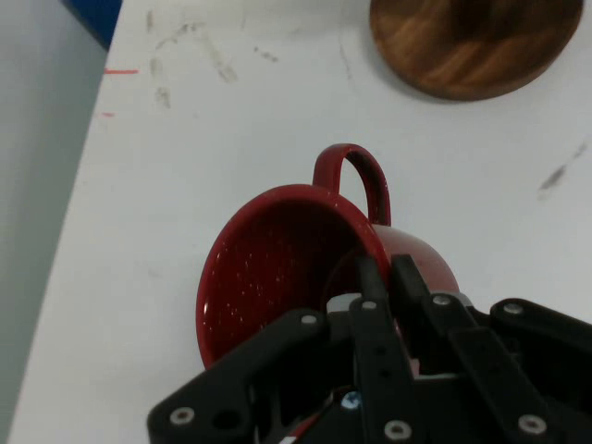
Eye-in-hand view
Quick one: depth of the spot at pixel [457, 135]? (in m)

0.389 meters

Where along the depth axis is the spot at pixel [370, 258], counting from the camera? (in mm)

192 millimeters

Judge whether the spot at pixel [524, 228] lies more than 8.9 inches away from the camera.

yes

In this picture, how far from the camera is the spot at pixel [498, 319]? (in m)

0.147 meters

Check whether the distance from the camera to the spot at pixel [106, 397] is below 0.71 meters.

yes

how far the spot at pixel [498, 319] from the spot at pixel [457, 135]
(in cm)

26.3 centimeters

